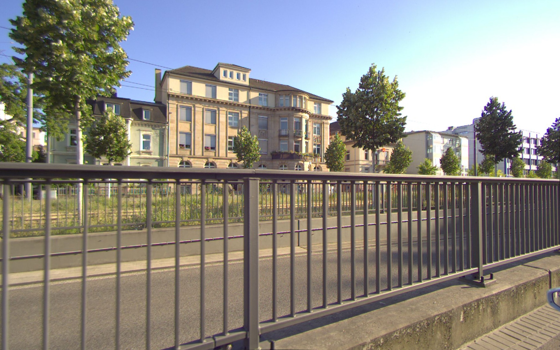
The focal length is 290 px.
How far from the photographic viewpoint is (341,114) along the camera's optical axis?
11.9 m

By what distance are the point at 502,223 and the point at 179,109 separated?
4203 cm

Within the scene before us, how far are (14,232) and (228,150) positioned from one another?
3775 centimetres

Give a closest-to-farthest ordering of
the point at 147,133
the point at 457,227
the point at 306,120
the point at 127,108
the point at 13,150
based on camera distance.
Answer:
the point at 457,227 → the point at 13,150 → the point at 127,108 → the point at 147,133 → the point at 306,120

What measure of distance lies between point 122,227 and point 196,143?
119ft

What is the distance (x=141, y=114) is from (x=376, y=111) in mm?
35128

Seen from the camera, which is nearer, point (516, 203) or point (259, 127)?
point (516, 203)

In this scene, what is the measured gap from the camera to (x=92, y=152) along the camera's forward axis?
18517 millimetres

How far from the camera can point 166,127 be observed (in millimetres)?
39270

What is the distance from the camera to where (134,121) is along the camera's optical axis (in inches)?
1468

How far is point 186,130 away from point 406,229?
119ft

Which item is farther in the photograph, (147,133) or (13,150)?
(147,133)

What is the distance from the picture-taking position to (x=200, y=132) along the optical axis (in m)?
41.6

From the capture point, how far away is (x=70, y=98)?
676 centimetres

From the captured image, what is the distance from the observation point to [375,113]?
36.7 ft

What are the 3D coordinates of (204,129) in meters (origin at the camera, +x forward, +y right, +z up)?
(41.82, -11.32, 6.58)

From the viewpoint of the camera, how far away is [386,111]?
429 inches

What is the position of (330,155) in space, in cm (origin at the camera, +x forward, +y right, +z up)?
(2885, 482, 212)

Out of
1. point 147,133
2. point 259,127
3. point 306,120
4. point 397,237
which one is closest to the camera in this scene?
point 397,237

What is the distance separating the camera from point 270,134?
4708 centimetres

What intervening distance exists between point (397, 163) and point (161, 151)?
99.5ft

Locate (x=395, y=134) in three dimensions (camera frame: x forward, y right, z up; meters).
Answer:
(11.57, 4.55, 1.65)

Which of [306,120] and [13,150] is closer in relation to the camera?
[13,150]
